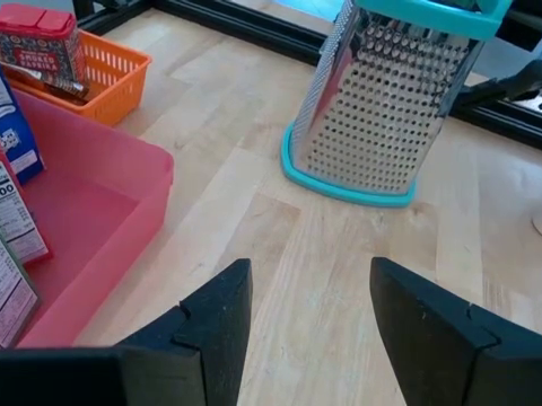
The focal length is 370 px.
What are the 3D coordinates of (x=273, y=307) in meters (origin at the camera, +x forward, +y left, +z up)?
(0.290, -0.002, -0.083)

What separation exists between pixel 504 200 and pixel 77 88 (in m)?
0.491

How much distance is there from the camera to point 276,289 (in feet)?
0.987

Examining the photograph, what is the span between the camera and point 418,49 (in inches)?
11.24

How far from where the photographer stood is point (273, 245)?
1.078ft

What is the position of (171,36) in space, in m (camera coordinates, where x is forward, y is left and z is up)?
(0.535, 0.146, 0.243)

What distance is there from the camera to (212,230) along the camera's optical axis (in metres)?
0.327

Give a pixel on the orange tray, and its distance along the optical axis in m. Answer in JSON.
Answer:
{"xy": [96, 78], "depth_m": 0.411}

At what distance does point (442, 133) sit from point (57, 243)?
479mm

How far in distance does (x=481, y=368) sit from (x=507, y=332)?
0.033 feet

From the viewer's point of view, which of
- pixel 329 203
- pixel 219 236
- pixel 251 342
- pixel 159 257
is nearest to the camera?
pixel 251 342

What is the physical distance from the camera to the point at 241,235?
33.0cm

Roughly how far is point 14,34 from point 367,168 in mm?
350

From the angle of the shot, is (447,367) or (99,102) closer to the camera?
(447,367)

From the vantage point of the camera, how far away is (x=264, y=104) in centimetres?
46.9

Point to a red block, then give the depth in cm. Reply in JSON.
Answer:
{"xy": [33, 33], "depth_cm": 33.1}

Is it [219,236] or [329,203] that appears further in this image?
[329,203]

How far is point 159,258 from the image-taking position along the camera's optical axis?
30.0 centimetres

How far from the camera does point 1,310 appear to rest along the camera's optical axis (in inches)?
8.40
